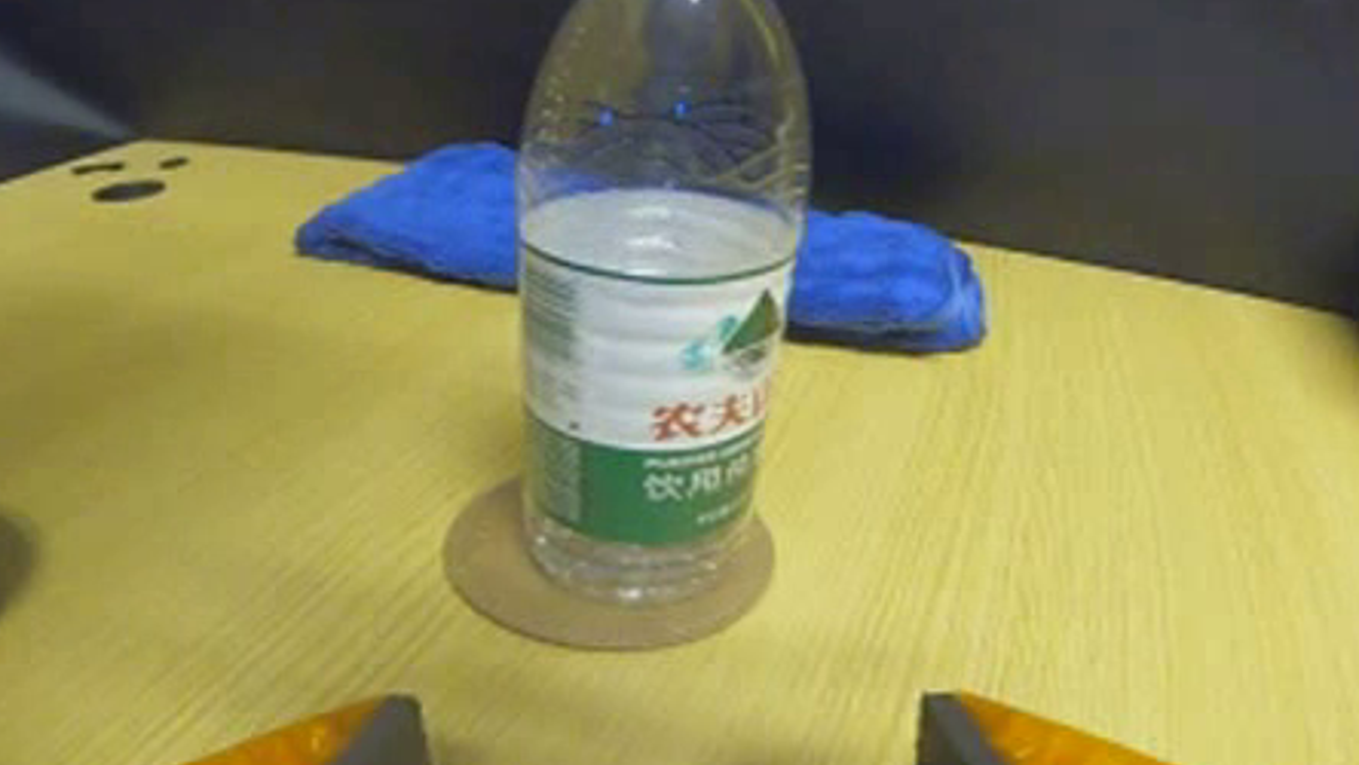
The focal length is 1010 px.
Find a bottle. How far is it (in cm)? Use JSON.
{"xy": [659, 151], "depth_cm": 18.9}
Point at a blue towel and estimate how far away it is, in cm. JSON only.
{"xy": [876, 279], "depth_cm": 40.6}
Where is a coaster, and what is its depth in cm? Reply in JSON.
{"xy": [497, 579], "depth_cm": 27.1}
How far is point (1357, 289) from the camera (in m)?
0.469
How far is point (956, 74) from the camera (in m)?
0.476
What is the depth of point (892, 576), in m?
0.280
